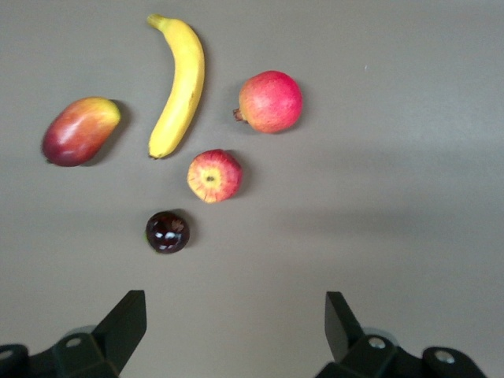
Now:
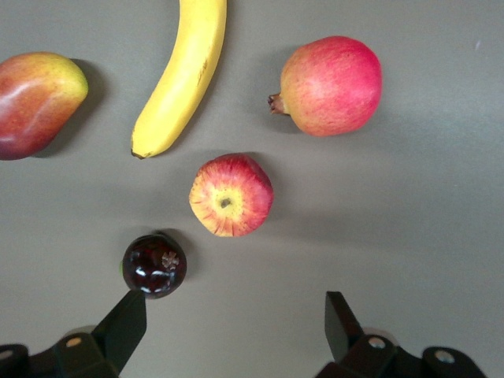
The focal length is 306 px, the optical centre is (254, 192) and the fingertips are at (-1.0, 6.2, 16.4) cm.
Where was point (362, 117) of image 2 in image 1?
[288, 117]
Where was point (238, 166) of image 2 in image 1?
[216, 154]
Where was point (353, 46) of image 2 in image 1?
[276, 76]
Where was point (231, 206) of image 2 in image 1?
[214, 180]
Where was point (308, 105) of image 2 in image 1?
[253, 112]
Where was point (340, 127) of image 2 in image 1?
[276, 124]
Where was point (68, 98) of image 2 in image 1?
[109, 122]
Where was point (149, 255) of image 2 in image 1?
[163, 222]
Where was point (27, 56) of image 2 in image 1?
[84, 99]
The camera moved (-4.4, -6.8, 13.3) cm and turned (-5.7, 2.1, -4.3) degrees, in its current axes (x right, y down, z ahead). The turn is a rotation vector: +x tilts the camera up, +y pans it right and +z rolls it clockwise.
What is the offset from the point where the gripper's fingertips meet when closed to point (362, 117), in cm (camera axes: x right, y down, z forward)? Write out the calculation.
Match in image 1: (288, 117)
Lens distortion: small
Corrected for the turn = (288, 117) rotated by (5.7, -2.1, 4.3) degrees = (284, 87)
Parallax in x = 284 - 362 = -78 px
Pixels from centre = 284 - 254 = 30 px
Depth = (focal length · move right - pixels from centre · move ahead) / parallax = (306 · (-4.4) - 30 · 13.3) / (-78) = (-1346.4 - 399) / (-78) = -1745.4 / (-78) = 22.4 cm
Right of the camera = (x - centre x) · depth / focal length = (362 - 254) · 22.4 / 306 = 7.9 cm
Down from the camera = (y - centre y) · depth / focal length = (117 - 192) · 22.4 / 306 = -5.5 cm
Offset = (right, down, depth) - fingertips = (7.9, -5.5, 22.4) - (-1.0, 6.2, 16.4) = (8.9, -11.7, 6.0) cm
Would the fingertips close on that exact spot? no
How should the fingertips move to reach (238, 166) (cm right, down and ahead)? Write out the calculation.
Match in image 1: (216, 154)
Lens distortion: small
Corrected for the turn = (216, 154) rotated by (5.7, -2.1, 4.3) degrees = (208, 119)
Parallax in y = 119 - 166 = -47 px
Pixels from centre = 119 - 192 = -73 px
Depth = (focal length · move down - pixels from centre · move ahead) / parallax = (306 · (-6.8) - (-73) · 13.3) / (-47) = (-2080.8 - (-970.9)) / (-47) = -1109.9 / (-47) = 23.6 cm
Right of the camera = (x - centre x) · depth / focal length = (238 - 254) · 23.6 / 306 = -1.2 cm
Down from the camera = (y - centre y) · depth / focal length = (166 - 192) · 23.6 / 306 = -2.0 cm
Offset = (right, down, depth) - fingertips = (-1.2, -2.0, 23.6) - (-1.0, 6.2, 16.4) = (-0.2, -8.2, 7.2) cm
Would the fingertips close on that exact spot? no
